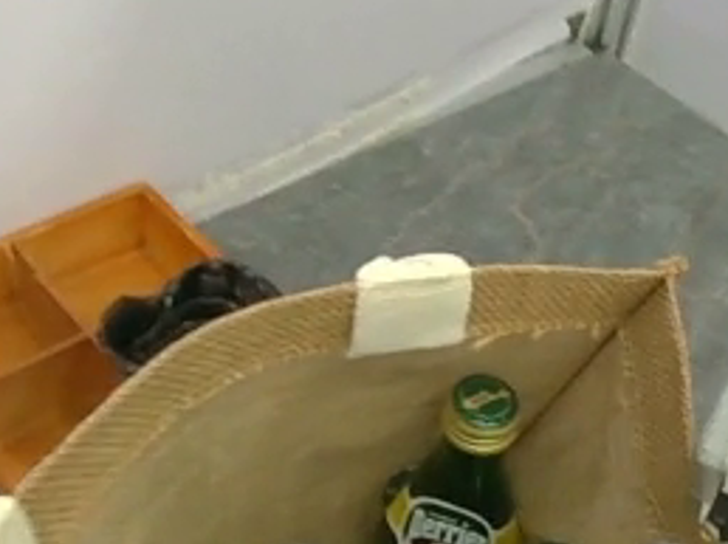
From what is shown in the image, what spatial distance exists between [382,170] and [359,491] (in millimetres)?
385

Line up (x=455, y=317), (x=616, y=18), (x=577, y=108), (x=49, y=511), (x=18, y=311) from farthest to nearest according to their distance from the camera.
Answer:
(x=616, y=18) > (x=577, y=108) > (x=18, y=311) > (x=455, y=317) > (x=49, y=511)

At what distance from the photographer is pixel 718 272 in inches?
28.85

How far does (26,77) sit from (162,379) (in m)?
0.33

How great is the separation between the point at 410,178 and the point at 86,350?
279 mm

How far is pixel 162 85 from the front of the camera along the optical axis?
26.14 inches

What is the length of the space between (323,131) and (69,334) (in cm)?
25.8

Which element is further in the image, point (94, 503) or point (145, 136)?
point (145, 136)

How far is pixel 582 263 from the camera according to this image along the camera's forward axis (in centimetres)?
72.8

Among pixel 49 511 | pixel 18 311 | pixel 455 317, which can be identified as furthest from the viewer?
pixel 18 311

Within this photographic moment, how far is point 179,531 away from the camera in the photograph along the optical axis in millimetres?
356

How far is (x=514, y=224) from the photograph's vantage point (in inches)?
29.57

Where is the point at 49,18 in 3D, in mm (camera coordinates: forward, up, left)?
(591, 124, 155)

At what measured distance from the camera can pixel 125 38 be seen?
62.9 cm

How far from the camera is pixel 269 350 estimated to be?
34.1cm

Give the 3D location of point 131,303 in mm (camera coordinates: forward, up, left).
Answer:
(560, -17, 113)

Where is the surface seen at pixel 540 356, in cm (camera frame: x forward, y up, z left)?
(37.6, -2.9, -6.1)

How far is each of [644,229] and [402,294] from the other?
0.46 meters

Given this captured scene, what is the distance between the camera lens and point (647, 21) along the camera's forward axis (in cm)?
91.8

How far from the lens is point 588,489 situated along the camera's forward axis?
392 mm

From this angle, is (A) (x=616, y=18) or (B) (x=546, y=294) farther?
(A) (x=616, y=18)

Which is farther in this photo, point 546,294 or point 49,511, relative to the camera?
point 546,294

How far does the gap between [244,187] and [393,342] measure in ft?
1.34
